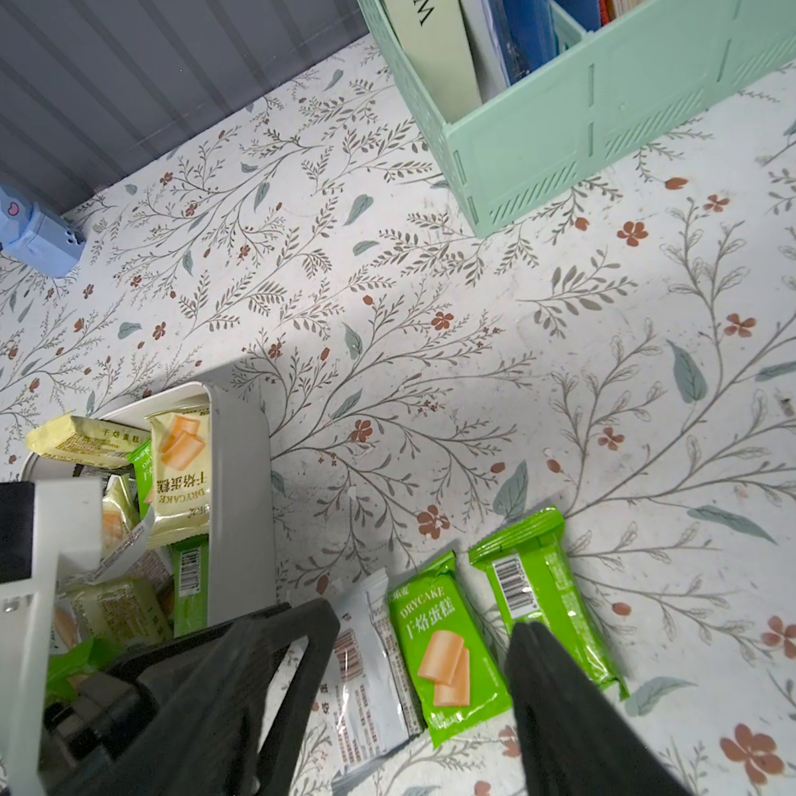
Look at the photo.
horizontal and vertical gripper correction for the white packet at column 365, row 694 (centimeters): 2 to the left, then 17 down
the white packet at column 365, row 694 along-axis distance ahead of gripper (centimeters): 9
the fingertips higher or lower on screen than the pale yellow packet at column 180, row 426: lower
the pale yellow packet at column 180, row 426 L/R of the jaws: left
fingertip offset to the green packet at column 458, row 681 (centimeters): 3 to the right, then 13 down, then 8 forward
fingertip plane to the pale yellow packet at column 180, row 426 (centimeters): 19
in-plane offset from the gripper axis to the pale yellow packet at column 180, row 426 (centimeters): 14 to the left, then 6 down
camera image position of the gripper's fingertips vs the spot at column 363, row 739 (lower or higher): higher
